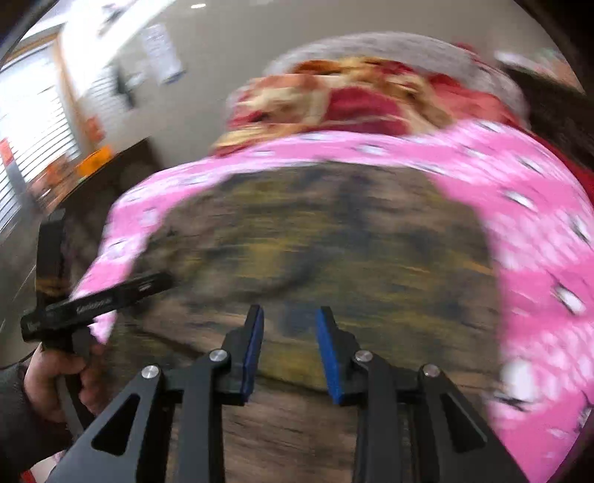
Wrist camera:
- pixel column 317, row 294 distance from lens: 7.0 inches.
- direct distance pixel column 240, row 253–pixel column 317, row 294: 3.9 inches.
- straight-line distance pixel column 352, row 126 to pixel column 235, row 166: 16.1 inches.
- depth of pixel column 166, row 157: 57.2 inches.
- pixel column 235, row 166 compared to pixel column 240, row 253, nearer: Pixel column 240, row 253.
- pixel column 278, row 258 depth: 8.4 inches.
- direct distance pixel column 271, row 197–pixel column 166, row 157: 64.7 inches.
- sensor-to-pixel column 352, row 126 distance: 22.0 inches.
